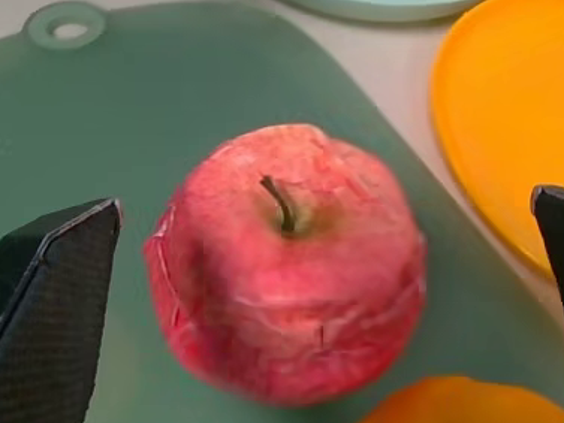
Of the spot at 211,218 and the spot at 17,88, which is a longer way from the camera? spot at 17,88
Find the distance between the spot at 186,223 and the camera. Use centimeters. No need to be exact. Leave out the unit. 15
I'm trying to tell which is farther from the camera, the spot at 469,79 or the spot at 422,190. spot at 469,79
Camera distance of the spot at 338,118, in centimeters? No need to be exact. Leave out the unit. 26
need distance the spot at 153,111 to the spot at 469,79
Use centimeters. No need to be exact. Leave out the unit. 15
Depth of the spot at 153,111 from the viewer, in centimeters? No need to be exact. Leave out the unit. 25
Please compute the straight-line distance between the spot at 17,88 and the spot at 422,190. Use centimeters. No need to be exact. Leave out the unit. 18
